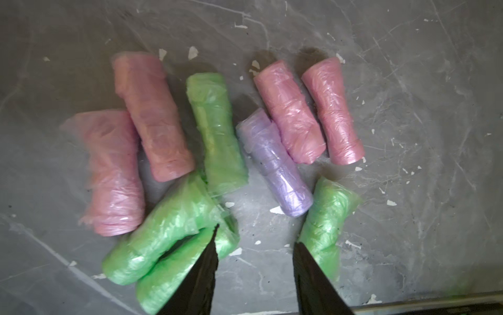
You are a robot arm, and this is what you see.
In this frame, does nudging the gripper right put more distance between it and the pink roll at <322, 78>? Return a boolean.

false

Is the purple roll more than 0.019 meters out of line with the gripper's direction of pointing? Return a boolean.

true

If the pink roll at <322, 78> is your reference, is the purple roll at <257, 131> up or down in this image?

down

